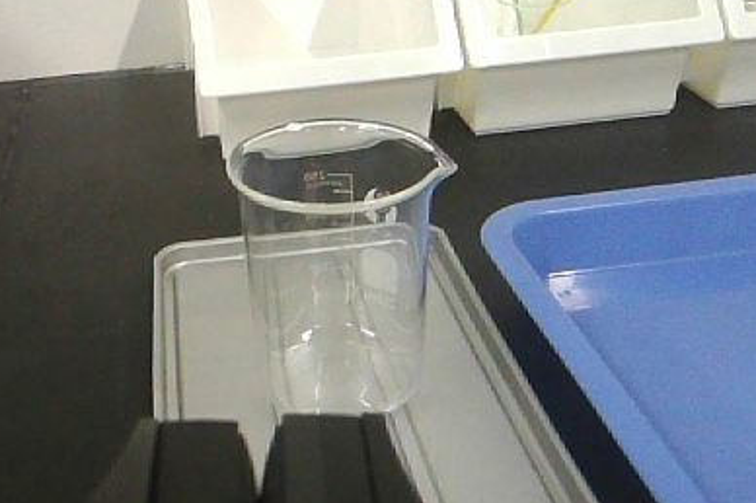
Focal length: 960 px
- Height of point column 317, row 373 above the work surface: 1.0 inches
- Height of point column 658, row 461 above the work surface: 1.3 inches
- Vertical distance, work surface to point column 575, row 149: 0.0 inches
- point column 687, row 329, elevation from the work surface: 0.0 inches
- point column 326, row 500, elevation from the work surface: 6.7 inches
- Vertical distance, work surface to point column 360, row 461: 6.6 inches
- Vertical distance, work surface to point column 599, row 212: 1.2 inches
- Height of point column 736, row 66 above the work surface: 1.2 inches
